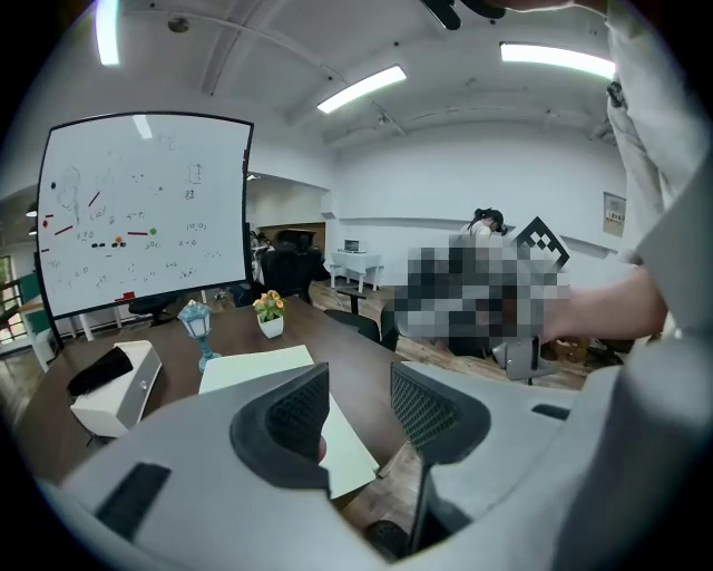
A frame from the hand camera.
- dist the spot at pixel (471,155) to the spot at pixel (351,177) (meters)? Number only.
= 2.28
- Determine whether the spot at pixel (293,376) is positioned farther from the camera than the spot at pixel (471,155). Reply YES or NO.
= NO
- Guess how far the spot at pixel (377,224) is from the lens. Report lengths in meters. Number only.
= 3.11
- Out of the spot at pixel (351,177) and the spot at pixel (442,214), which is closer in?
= spot at pixel (442,214)
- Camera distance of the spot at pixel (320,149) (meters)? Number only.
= 2.97
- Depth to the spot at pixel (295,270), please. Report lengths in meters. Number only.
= 1.22
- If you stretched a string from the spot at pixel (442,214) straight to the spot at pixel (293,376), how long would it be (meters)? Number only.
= 2.80
